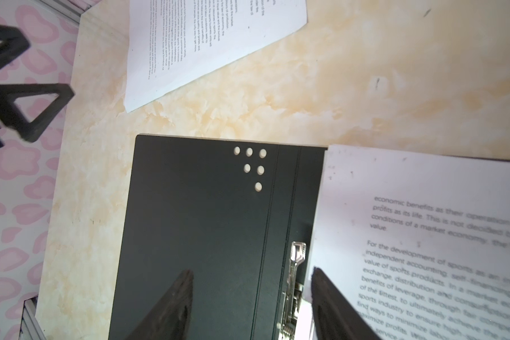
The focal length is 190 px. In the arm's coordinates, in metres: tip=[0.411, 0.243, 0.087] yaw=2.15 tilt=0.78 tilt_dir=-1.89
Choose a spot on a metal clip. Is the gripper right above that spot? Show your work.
Metal clip: at (292, 297)
Where the gripper would land: (291, 248)
Error right in the picture ≈ -0.001 m
Error up in the picture ≈ -0.036 m
Picture right, in the arm's axes = (cos(yaw), sin(yaw)) = (cos(2.15), sin(2.15)) = (-0.547, 0.837)
Picture up, in the arm's axes = (-sin(yaw), cos(yaw)) = (-0.837, -0.547)
Move = error right · picture right + error up · picture up = -0.001 · (-0.547, 0.837) + (-0.036) · (-0.837, -0.547) = (0.031, 0.019) m
Goal = tip + move = (0.411, 0.243) + (0.031, 0.019) = (0.442, 0.262) m
Length of the move = √(0.031² + 0.019²) = 0.036 m
Lined up (within 0.02 m)? 0.036 ≥ 0.02, so no
